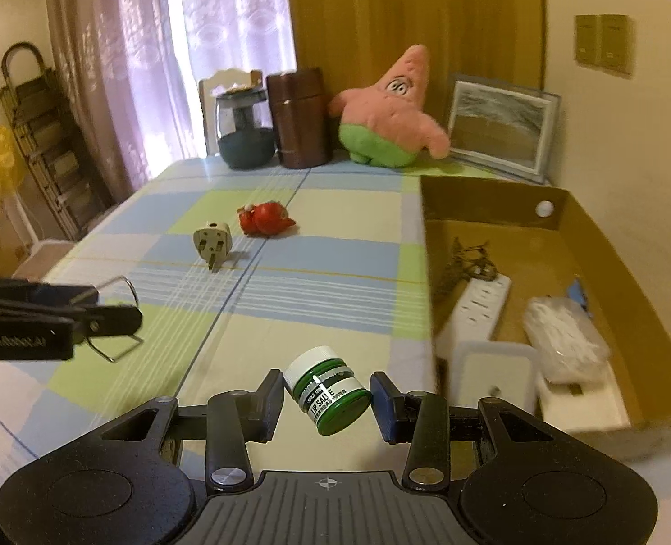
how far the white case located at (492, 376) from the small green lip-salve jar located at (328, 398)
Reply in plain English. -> It comes to 0.126m.
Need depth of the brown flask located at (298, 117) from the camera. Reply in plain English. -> 0.572m or so.
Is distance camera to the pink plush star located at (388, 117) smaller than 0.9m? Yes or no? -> yes
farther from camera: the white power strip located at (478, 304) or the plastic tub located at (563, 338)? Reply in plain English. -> I think the white power strip.
